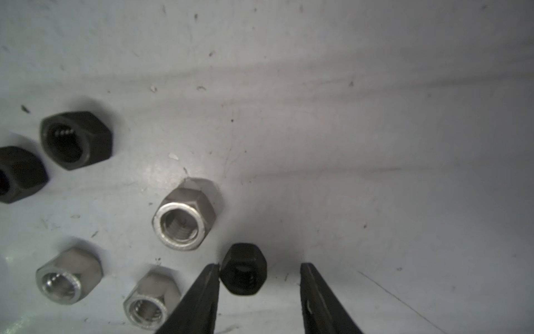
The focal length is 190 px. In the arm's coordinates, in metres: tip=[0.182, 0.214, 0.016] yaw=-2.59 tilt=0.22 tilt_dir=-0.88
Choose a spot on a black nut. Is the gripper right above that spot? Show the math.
Black nut: pixel (244, 268)
Where the gripper would land: (261, 273)
Error right in the image ~ -0.008 m
Error up in the image ~ 0.006 m
Image right, in the arm's axes = (cos(yaw), sin(yaw)) = (cos(-2.59), sin(-2.59)) = (-0.852, -0.524)
Image up, in the arm's axes = (-sin(yaw), cos(yaw)) = (0.524, -0.852)
Move = error right * image right + error up * image up = -0.008 * (-0.852, -0.524) + 0.006 * (0.524, -0.852) = (0.010, -0.001) m
Target = tip + move = (0.182, 0.214) + (0.010, -0.001) = (0.192, 0.213) m
Length of the move = sqrt(0.010**2 + (-0.001)**2) = 0.010 m
Lined up (within 0.02 m)? 0.010 < 0.02, so yes
